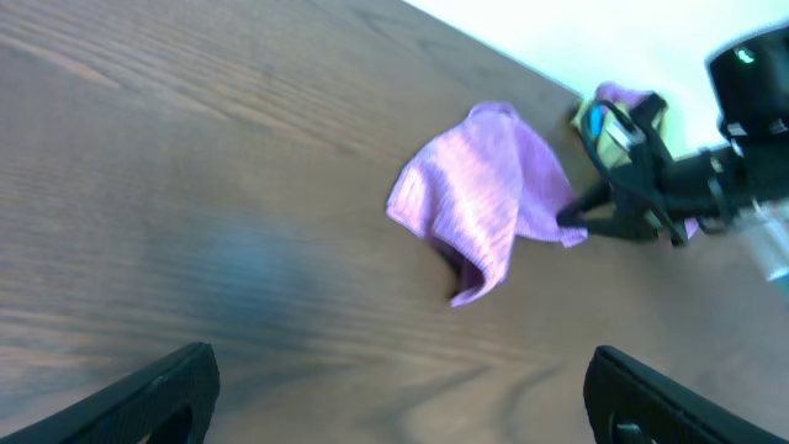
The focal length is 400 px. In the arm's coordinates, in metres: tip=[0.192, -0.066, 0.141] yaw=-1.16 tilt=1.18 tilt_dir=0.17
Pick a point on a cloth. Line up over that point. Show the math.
Cloth: at (483, 191)
Spot straight below the gripper: below the image
Gap right in the image ≈ 0.151 m
Gap up in the image ≈ 0.208 m
Image right, in the arm's axes = (cos(yaw), sin(yaw)) = (cos(-1.16), sin(-1.16)) = (0.399, -0.917)
Image up, in the arm's axes = (-sin(yaw), cos(yaw)) = (0.917, 0.399)
Move = gap right × image right + gap up × image up = 0.151 × (0.399, -0.917) + 0.208 × (0.917, 0.399) = (0.251, -0.055) m
New position = tip + move = (0.192, -0.066) + (0.251, -0.055) = (0.443, -0.121) m
Length of the move = √(0.251² + (-0.055)²) = 0.257 m
Lined up before the move (within 0.02 m)? 0.257 ≥ 0.02, so no
